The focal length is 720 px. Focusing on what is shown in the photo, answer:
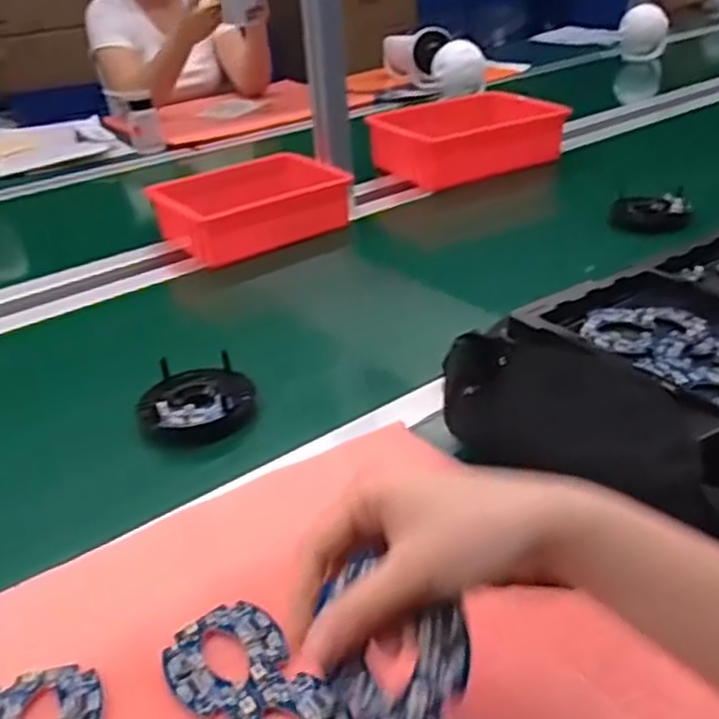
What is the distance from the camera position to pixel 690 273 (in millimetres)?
779

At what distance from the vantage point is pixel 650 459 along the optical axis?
0.466 meters

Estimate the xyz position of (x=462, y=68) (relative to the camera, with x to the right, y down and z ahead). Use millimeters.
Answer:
(226, -640, 1595)

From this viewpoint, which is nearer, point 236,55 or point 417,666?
point 417,666

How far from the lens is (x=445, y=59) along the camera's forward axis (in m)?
1.593

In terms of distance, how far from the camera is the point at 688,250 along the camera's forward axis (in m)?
0.811

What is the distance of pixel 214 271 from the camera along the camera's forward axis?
96.4cm

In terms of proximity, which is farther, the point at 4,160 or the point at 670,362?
the point at 4,160

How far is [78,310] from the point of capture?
3.123 ft

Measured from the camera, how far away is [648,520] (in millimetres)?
309

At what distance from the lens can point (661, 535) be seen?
30.6 centimetres

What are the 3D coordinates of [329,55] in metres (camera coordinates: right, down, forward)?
(-0.041, -0.420, 1.002)

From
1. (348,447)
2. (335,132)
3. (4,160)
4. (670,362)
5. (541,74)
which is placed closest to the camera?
(348,447)

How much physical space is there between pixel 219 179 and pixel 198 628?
0.730 meters

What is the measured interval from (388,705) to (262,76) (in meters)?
1.717

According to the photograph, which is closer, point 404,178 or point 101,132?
point 404,178

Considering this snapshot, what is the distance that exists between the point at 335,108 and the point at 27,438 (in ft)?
2.035

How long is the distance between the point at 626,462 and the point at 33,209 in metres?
1.593

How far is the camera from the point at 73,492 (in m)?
0.959

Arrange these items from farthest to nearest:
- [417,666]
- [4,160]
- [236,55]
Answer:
[236,55] > [4,160] > [417,666]

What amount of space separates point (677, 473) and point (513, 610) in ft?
0.435

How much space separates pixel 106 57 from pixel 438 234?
41.67 inches

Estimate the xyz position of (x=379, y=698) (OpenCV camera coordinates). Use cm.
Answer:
(0.8, 14.1, 30.2)
